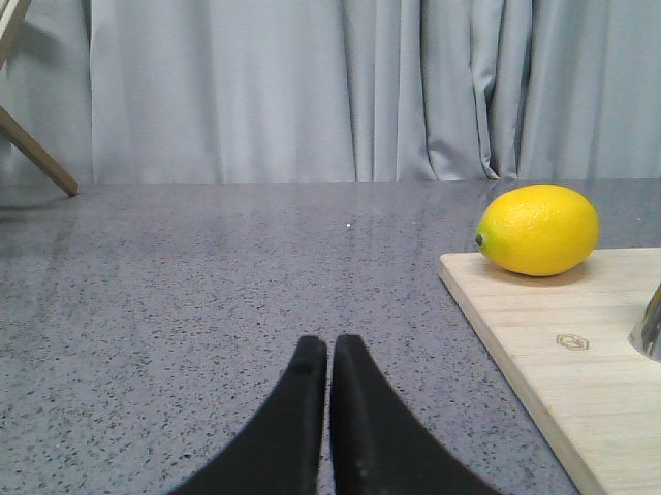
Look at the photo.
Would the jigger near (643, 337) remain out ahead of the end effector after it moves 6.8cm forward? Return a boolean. True
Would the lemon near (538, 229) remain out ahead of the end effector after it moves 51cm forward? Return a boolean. False
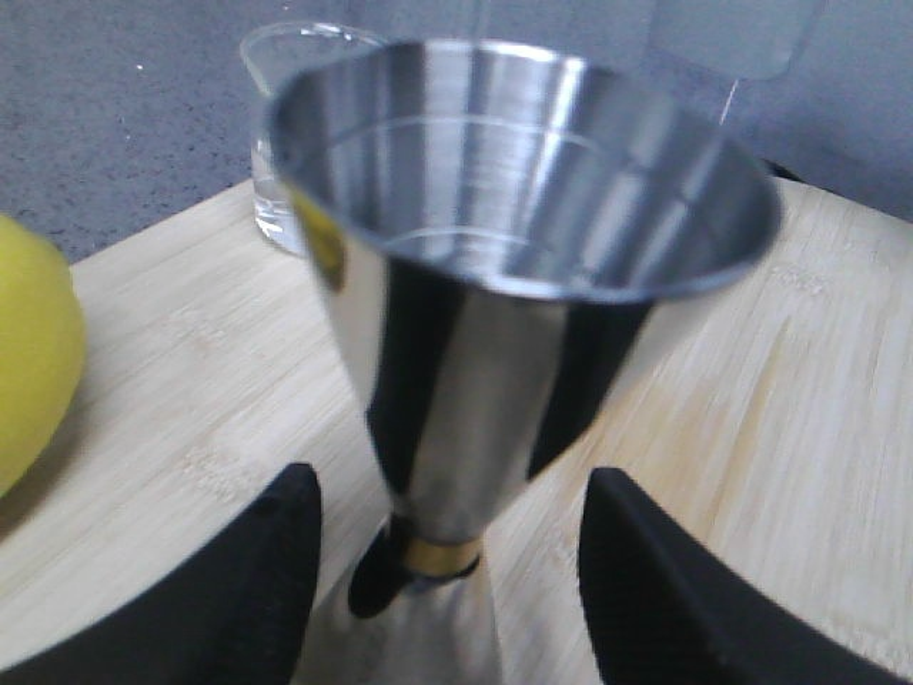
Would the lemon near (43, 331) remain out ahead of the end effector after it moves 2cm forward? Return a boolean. True
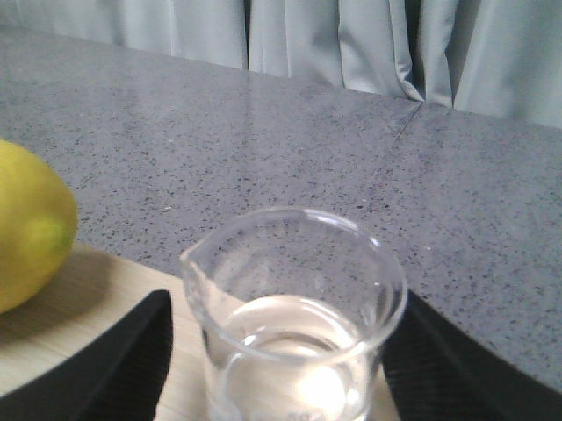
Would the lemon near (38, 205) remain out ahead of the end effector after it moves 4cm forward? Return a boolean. False
